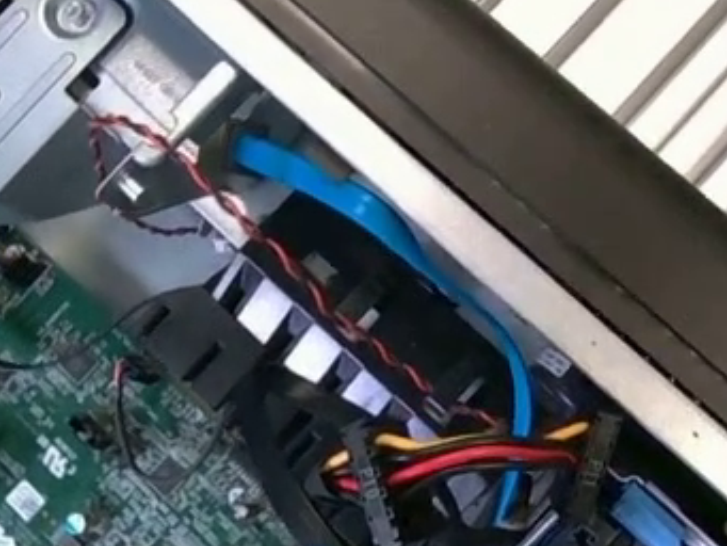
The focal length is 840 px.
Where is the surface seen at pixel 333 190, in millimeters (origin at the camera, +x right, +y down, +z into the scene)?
(-6, -19, 200)

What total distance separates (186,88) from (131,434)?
0.147m

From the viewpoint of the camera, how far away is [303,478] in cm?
17.3

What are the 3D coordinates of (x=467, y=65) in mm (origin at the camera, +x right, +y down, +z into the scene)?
(24, -46, 189)

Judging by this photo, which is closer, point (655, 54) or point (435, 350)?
point (435, 350)

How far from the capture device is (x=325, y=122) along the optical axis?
0.194m

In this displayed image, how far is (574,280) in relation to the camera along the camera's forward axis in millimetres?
176

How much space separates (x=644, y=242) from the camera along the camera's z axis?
0.572 feet

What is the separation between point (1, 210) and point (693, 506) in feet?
0.775

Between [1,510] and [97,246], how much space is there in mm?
116

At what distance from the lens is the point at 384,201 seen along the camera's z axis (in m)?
0.195

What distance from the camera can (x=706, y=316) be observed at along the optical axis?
169 mm

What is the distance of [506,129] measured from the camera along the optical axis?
0.604ft

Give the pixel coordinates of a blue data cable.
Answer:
[406, 237]

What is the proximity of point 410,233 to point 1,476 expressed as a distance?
0.793 ft

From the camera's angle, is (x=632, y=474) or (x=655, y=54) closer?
(x=632, y=474)

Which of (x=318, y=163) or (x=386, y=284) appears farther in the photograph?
(x=386, y=284)

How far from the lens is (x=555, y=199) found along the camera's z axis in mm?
179
